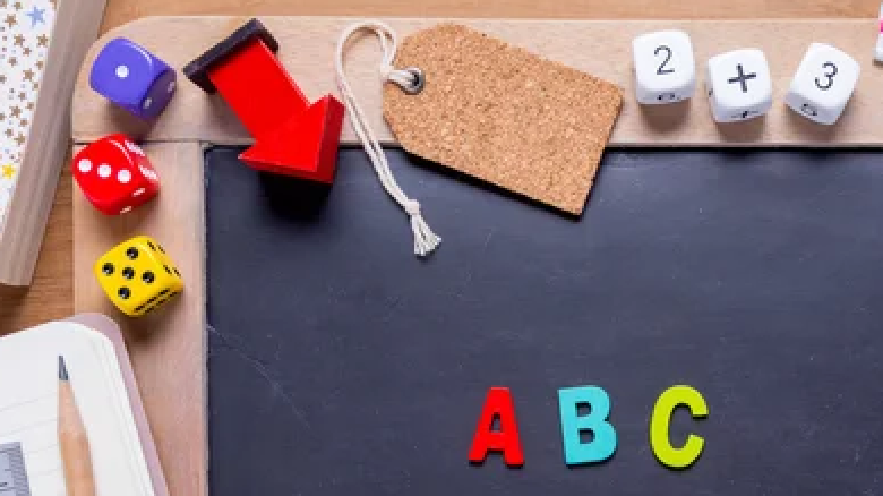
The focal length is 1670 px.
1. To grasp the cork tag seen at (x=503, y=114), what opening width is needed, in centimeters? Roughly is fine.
3 cm
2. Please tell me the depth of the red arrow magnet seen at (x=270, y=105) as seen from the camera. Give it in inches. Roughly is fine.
16 in
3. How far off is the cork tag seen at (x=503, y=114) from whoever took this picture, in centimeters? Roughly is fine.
40 cm
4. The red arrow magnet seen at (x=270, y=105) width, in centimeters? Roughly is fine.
2 cm
